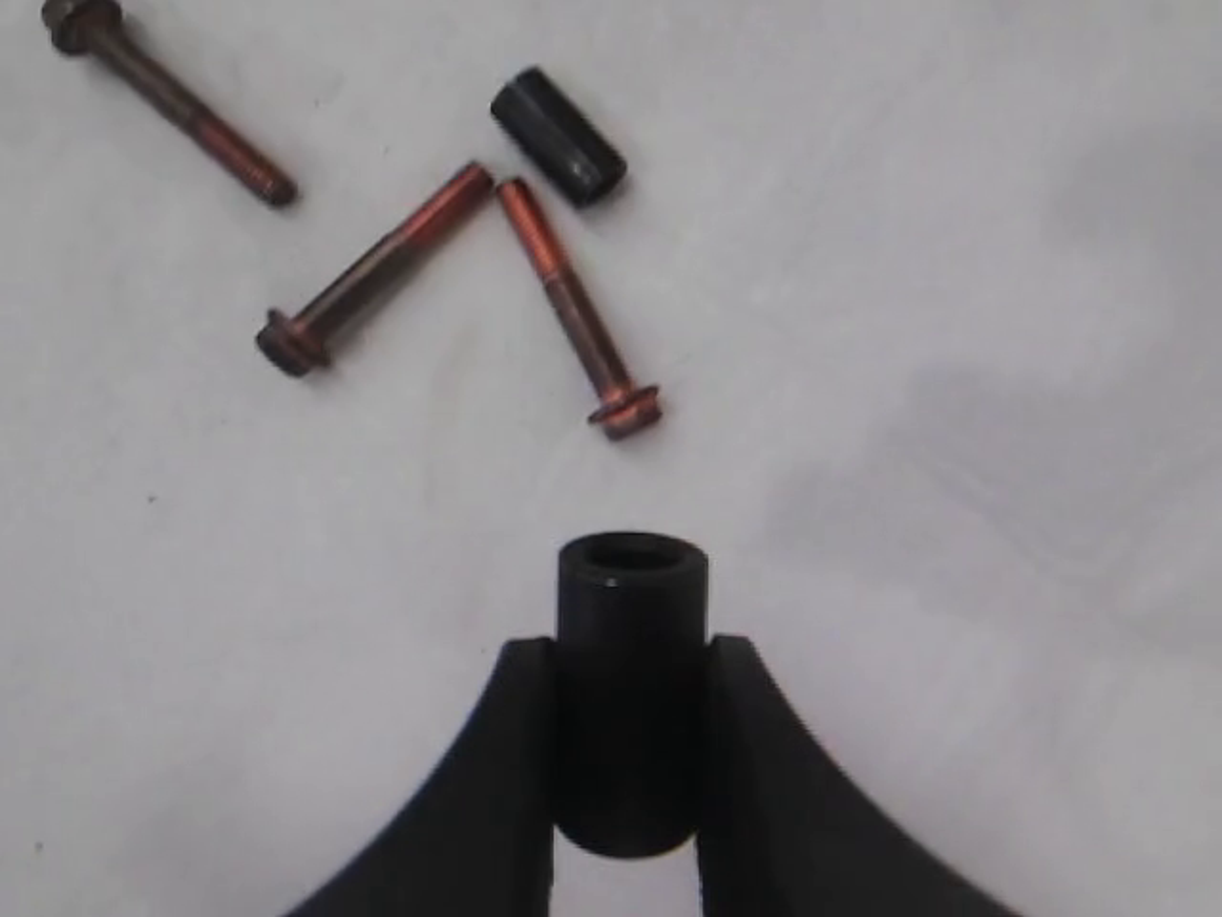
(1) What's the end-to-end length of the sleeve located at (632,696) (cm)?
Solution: 3.9 centimeters
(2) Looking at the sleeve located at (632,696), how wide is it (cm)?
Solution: 1.7 centimeters
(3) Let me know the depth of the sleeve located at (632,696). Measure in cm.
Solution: 10.4 centimeters
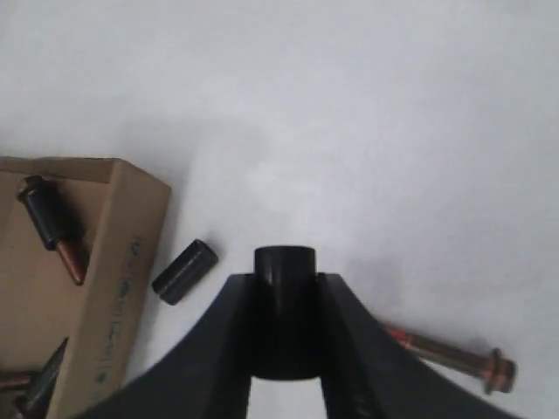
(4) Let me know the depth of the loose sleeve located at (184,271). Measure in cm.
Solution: 22.9 centimeters
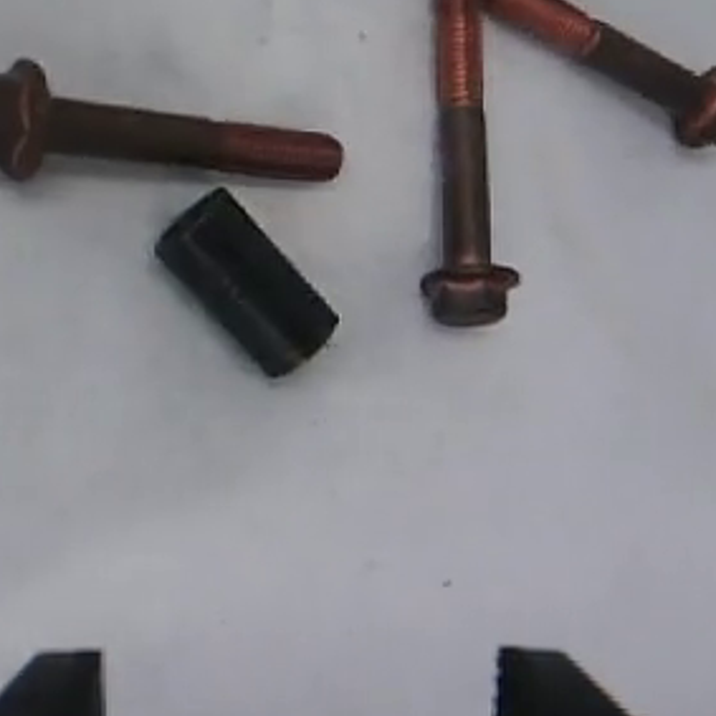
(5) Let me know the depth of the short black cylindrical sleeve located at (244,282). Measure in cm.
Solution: 22.4 centimeters
